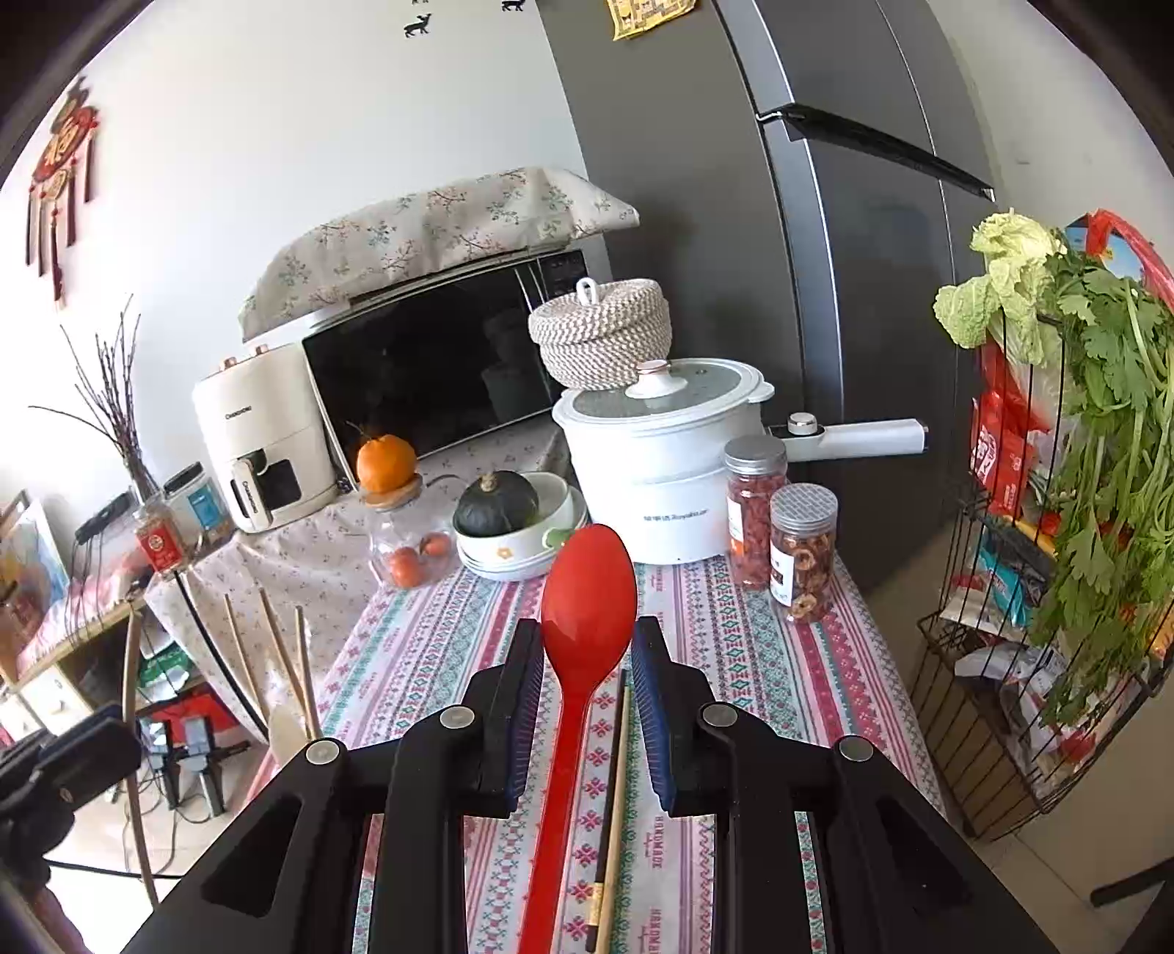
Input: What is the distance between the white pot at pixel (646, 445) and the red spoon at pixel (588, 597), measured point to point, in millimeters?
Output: 299 mm.
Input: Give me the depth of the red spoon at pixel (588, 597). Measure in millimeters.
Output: 120 mm.
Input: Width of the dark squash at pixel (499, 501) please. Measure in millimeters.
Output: 101 mm.
